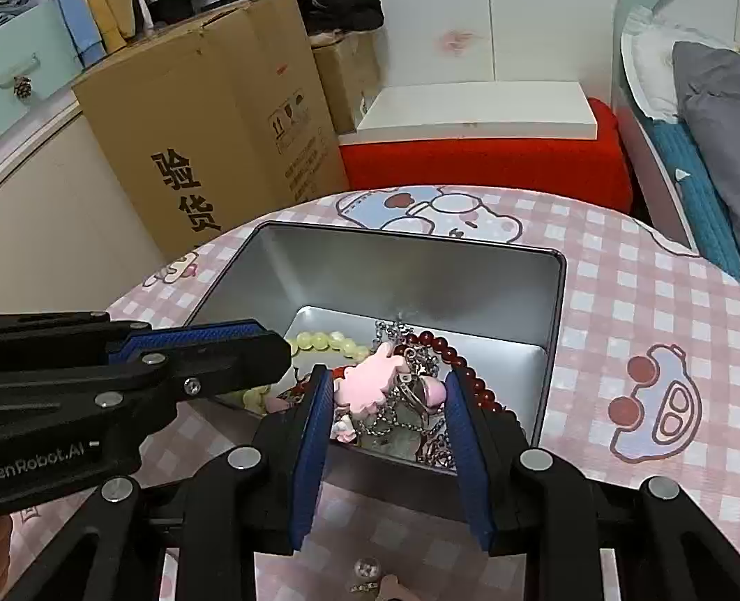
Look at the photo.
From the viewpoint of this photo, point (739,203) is fifty-one centimetres away.
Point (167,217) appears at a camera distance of ninety-three centimetres.
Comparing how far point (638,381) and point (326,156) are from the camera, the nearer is point (638,381).
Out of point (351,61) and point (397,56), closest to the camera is point (351,61).
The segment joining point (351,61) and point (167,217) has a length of sixty-one centimetres.
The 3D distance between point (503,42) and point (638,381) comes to one hundred twenty-one centimetres.
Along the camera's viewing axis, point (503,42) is one hundred six centimetres out.
